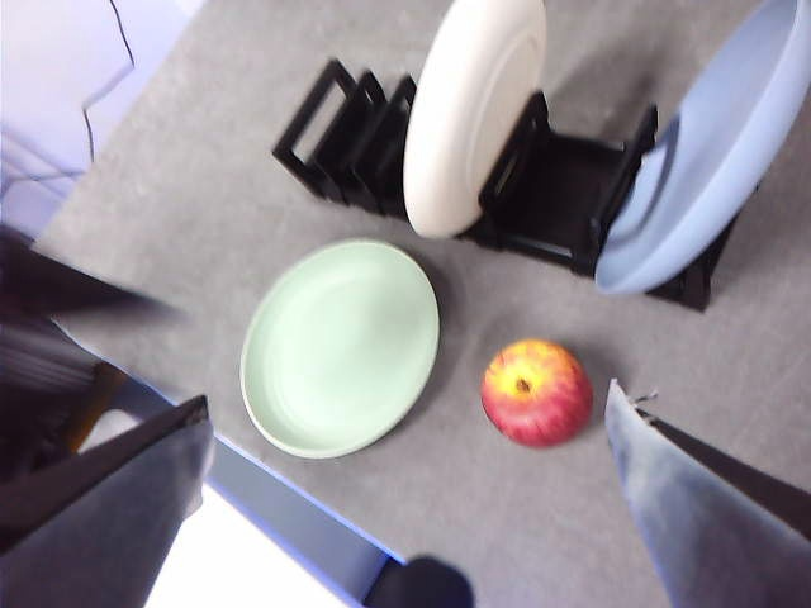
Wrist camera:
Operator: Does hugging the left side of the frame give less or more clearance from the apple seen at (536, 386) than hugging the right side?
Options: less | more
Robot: more
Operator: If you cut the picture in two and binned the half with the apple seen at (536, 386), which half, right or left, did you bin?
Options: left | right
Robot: right
